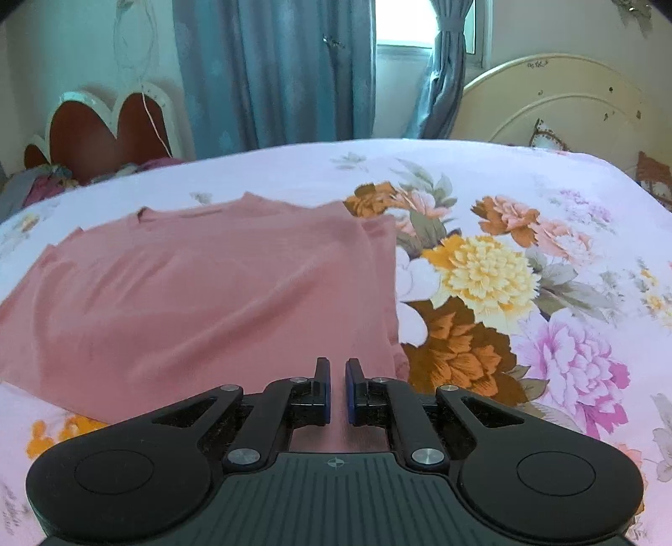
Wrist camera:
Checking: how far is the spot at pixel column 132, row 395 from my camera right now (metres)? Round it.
Approximately 0.18 m
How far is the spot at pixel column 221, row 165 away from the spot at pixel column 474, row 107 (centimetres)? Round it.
Approximately 115 cm
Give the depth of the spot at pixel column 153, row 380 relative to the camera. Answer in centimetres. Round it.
Approximately 19 cm
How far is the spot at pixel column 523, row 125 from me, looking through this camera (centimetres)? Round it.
Approximately 110 cm
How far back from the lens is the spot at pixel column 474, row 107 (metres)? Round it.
Approximately 1.10 m
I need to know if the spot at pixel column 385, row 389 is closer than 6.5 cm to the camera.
No
